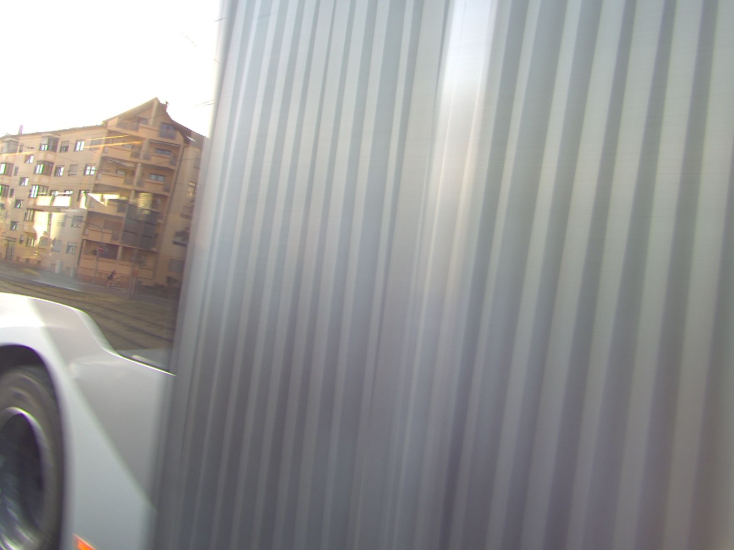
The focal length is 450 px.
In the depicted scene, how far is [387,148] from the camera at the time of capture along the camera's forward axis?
1161 mm

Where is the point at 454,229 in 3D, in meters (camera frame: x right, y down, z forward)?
(0.21, -0.10, 1.08)

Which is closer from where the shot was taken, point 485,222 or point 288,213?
point 485,222

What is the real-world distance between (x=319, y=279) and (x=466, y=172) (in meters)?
0.46

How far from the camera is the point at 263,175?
1.37 meters

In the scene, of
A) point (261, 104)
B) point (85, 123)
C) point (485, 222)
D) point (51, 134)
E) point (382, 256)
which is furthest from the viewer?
point (51, 134)

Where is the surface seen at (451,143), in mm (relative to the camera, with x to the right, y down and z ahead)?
(203, -305, 1099)

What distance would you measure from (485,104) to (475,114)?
0.05 m

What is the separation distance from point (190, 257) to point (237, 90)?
50 centimetres

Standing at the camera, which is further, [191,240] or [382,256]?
[191,240]

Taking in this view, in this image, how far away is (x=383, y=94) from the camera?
3.80ft

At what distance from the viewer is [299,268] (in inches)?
49.8

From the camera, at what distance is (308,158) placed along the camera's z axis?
50.4 inches

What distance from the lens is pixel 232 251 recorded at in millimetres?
1361

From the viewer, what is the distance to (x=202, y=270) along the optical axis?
1256mm

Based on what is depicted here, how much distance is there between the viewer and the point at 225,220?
4.23 ft

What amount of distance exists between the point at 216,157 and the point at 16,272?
3.41 metres

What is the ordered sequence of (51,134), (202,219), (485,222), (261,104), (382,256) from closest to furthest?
(485,222)
(382,256)
(202,219)
(261,104)
(51,134)

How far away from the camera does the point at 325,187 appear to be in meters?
1.22

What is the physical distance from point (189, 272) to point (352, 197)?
0.57m

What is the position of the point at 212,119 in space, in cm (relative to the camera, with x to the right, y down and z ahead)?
(-45, -44, 133)

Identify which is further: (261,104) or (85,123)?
(85,123)

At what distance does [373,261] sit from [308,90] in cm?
47
